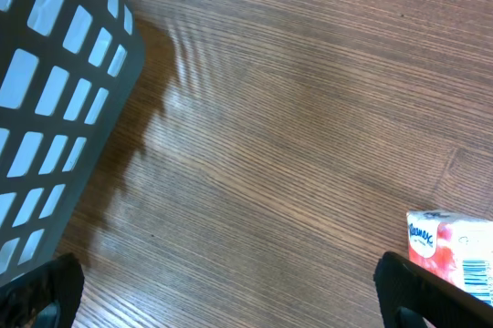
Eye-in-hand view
**Question:** Please report the left/right offset of the small red-and-pink packet from the gripper.
a) right by 12.6 centimetres b) left by 12.6 centimetres
**Answer:** a) right by 12.6 centimetres

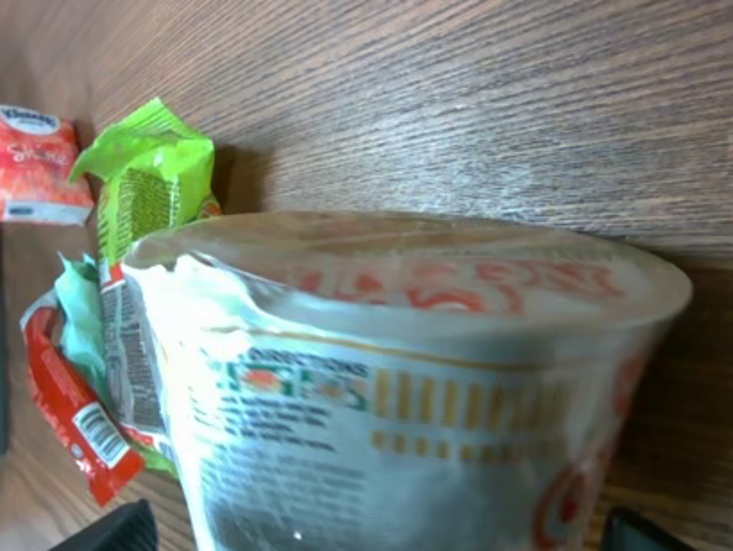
**Question:** Please report the left/right offset of the barcode seen at (90, 419) from the gripper.
a) right by 14.1 centimetres b) left by 14.1 centimetres
**Answer:** b) left by 14.1 centimetres

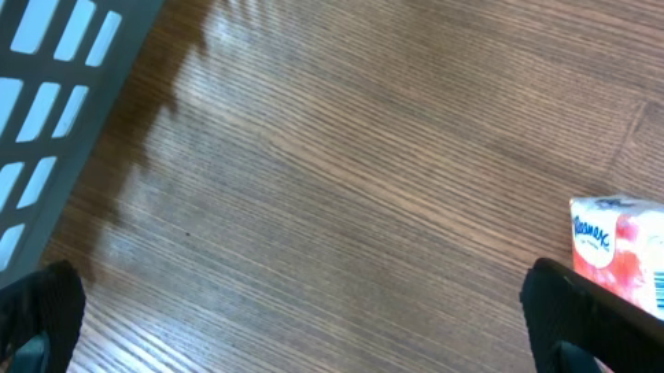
**Question:** Please report the left/right offset of the small red-and-pink packet from the gripper.
a) left by 12.5 centimetres b) right by 12.5 centimetres
**Answer:** b) right by 12.5 centimetres

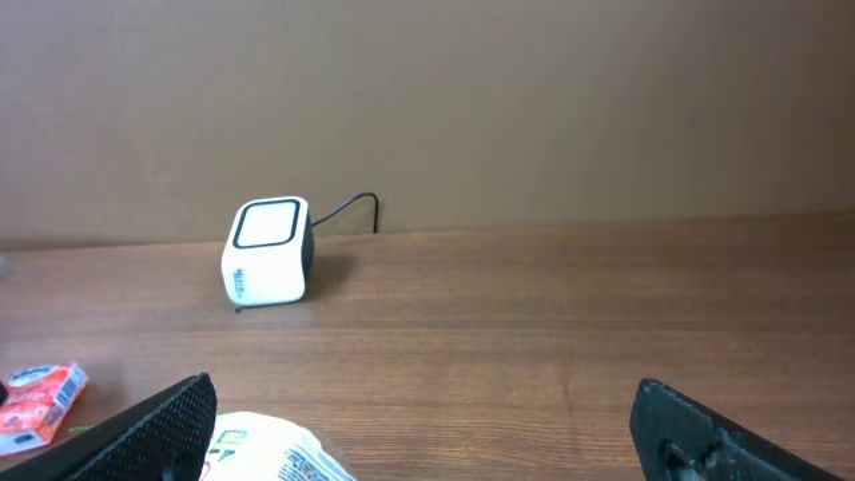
**Question:** Please report the left/right offset of the small red carton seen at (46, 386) from the gripper.
a) left by 31.4 centimetres b) right by 31.4 centimetres
**Answer:** a) left by 31.4 centimetres

